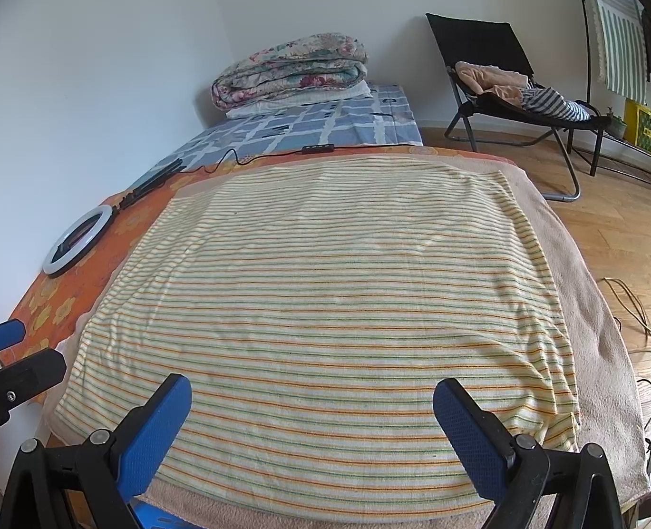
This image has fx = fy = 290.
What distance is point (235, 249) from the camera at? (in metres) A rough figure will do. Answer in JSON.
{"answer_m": 0.35}

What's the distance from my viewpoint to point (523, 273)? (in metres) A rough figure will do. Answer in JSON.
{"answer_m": 0.26}

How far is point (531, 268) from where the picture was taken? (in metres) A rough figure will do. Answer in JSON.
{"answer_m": 0.26}

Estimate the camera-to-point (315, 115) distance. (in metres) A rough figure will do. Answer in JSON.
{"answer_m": 0.99}

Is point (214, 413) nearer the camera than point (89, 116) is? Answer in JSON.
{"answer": true}

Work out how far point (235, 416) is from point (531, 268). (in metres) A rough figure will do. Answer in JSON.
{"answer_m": 0.32}

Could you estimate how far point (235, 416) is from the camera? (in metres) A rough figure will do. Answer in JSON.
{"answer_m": 0.19}

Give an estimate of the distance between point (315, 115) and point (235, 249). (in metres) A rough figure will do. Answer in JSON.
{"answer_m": 0.84}

